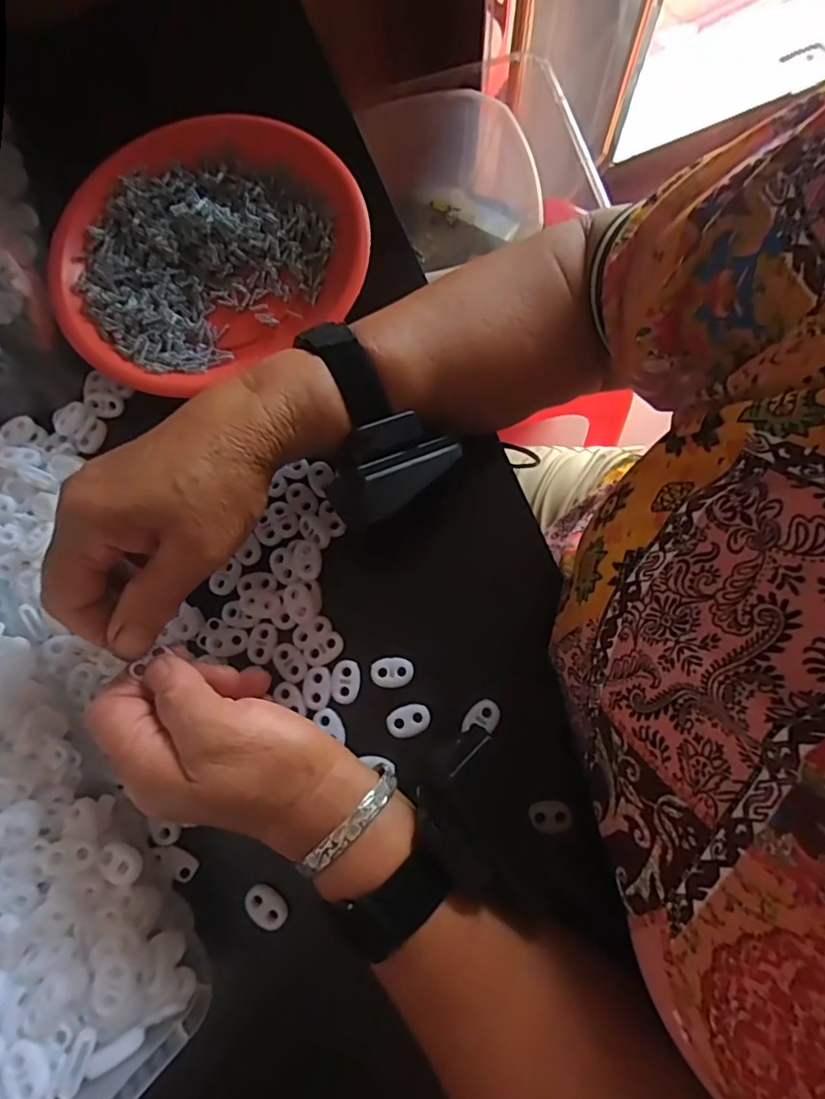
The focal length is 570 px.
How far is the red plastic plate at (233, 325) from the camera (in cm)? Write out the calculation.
Edges: (49, 256), (370, 256)
Actual size ≈ 20.1 cm
Size in pixels = 370 − 49 = 321 px
Distance from the camera = focal length × actual size ÷ size in pixels = 570 × 20.1 ÷ 321 = 35.7 cm
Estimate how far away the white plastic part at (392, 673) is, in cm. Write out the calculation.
Edges: (370, 672), (414, 672)
Actual size ≈ 2.3 cm
Size in pixels = 414 − 370 = 44 px
Distance from the camera = focal length × actual size ÷ size in pixels = 570 × 2.3 ÷ 44 = 29.8 cm
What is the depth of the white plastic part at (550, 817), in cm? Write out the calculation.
Edges: (528, 817), (572, 817)
Actual size ≈ 2.2 cm
Size in pixels = 572 − 528 = 44 px
Distance from the camera = focal length × actual size ÷ size in pixels = 570 × 2.2 ÷ 44 = 28.5 cm
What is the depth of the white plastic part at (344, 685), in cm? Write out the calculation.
Edges: (345, 660), (345, 704)
Actual size ≈ 2.4 cm
Size in pixels = 704 − 660 = 44 px
Distance from the camera = focal length × actual size ÷ size in pixels = 570 × 2.4 ÷ 44 = 31.1 cm
